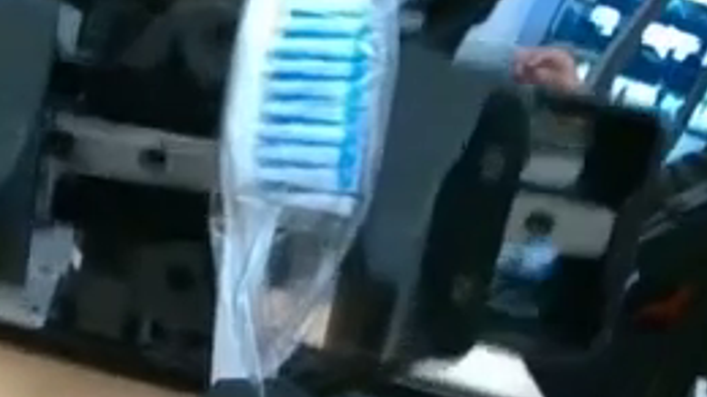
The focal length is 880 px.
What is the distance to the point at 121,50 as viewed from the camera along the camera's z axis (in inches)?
7.13

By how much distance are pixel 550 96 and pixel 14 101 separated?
10.7cm

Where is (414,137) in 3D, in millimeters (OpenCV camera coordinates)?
(10, -11, 163)

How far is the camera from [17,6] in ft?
0.518

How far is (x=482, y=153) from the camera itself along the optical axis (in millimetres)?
168

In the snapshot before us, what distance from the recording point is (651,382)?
60.2cm

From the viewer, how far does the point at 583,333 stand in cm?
19.4

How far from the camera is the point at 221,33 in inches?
7.33

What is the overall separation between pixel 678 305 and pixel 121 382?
34.8cm

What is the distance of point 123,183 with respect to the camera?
18.2 centimetres

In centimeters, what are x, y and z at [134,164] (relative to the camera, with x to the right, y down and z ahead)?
(-4.6, -0.7, 18.0)

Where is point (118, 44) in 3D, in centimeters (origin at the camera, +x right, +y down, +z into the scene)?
(-4.9, -3.2, 18.1)

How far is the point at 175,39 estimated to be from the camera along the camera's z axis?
184mm

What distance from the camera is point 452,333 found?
172mm
